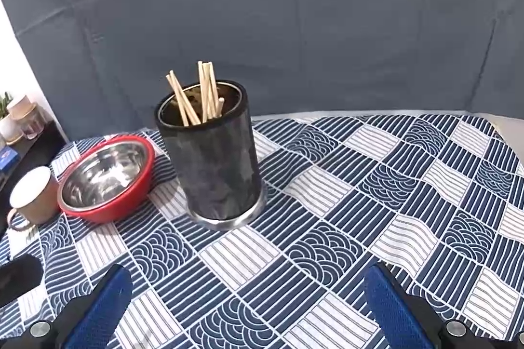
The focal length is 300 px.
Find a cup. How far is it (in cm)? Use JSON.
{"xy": [214, 158], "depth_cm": 31.4}
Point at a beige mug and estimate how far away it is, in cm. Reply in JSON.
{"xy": [34, 195], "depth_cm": 41.3}
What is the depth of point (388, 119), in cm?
49.2
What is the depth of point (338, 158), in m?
0.452
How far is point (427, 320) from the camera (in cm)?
7.4
